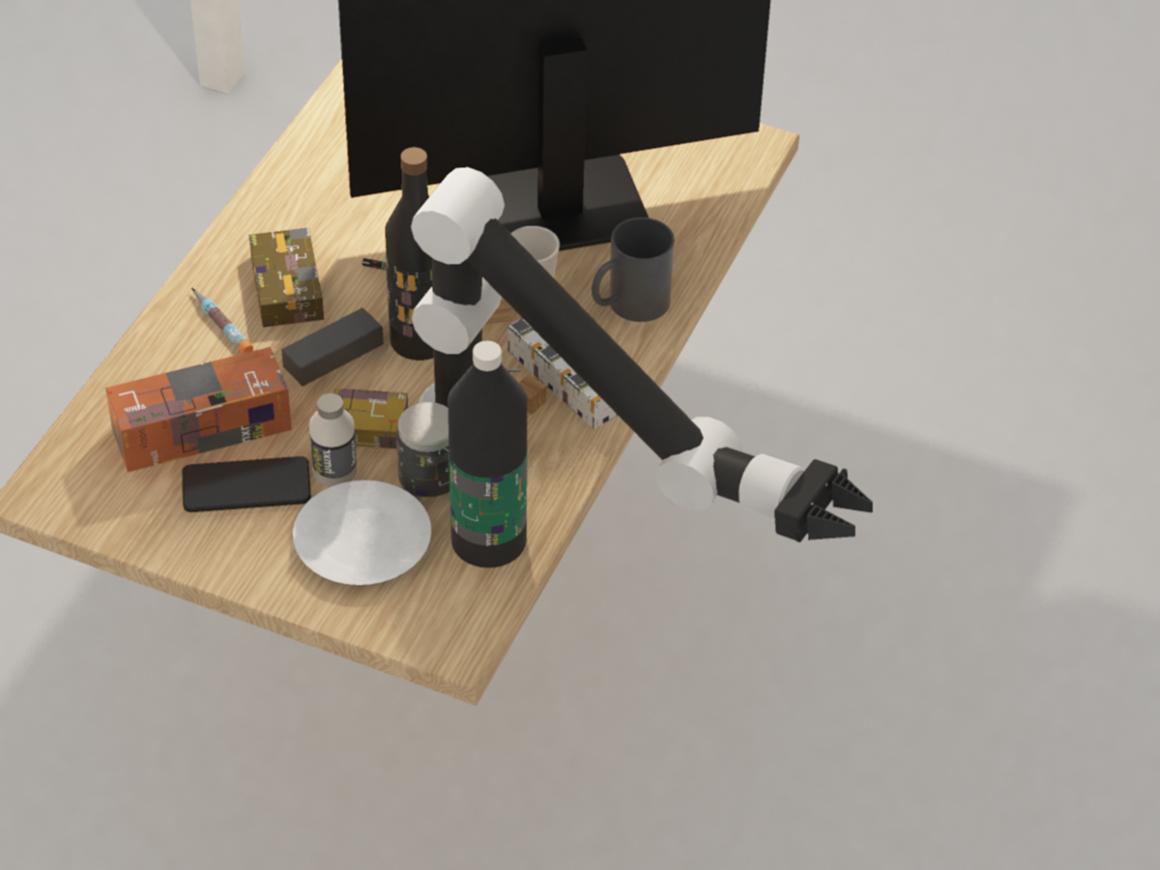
Input: how far is the bottle at pixel (333, 442) from the box at pixel (557, 374) in real life
Output: Approx. 1.0 feet.
Input: Give me the range from the camera to the point at (399, 435).
Output: Approx. 10.1 feet.
Input: At what distance from the camera does the box at pixel (557, 374) appear?
Output: Approx. 10.5 feet.
